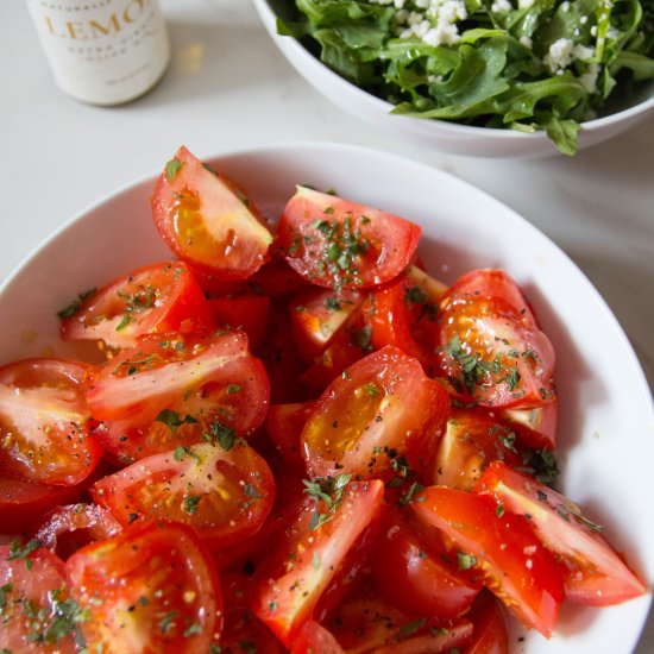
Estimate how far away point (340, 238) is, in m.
0.432
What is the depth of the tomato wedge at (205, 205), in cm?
42.8
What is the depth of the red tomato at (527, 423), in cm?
41.7
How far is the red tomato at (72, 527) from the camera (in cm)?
39.6
